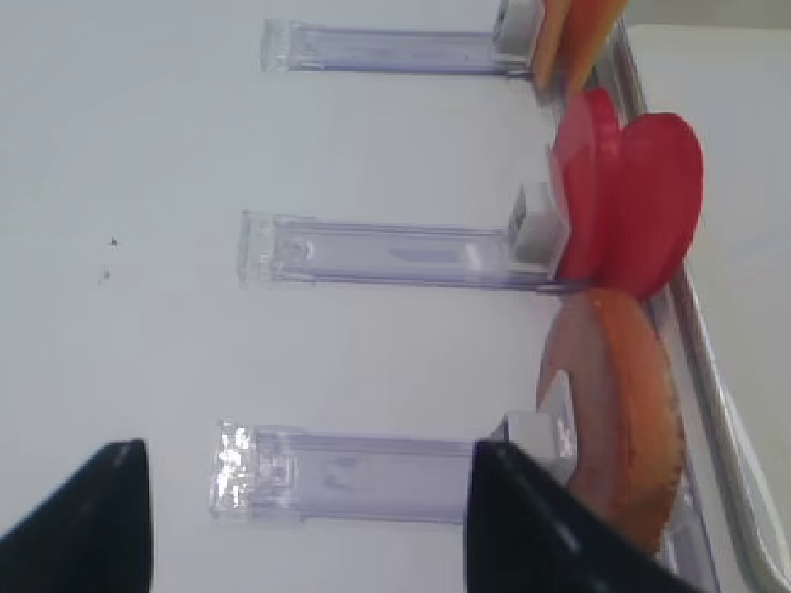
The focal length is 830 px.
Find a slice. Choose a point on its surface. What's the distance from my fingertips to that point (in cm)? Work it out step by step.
Where the fingertips would meet: at (311, 472), depth: about 12.1 cm
Slice: at (601, 338), depth: about 26.1 cm
Forward = object depth - fingertip depth = 26.1 - 12.1 = 14.0 cm
Right of the fingertips: about 9.2 cm
Down from the fingertips: about -1.0 cm
Distance = sqrt(forward^2 + right^2 + down^2) = sqrt(14.0^2 + 9.2^2 + (-1.0)^2) = 16.8 cm
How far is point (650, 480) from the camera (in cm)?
23.9
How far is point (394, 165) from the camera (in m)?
0.434
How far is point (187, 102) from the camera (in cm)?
46.1
